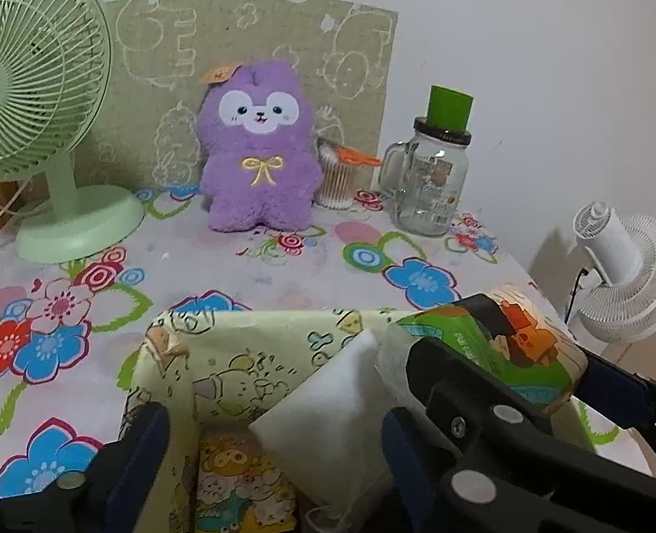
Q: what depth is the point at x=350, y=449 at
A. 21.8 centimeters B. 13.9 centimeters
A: B
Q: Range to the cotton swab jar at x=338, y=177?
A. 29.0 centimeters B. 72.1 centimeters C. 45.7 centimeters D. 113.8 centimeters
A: C
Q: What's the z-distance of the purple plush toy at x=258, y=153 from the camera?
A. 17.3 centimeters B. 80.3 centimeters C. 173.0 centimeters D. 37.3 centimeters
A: D
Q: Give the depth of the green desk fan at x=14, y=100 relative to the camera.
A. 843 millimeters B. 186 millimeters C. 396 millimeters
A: B
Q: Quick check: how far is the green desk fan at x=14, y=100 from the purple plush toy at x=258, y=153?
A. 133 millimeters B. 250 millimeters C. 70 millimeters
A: B
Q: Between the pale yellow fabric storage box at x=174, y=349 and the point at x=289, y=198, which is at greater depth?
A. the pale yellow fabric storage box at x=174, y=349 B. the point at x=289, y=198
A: B
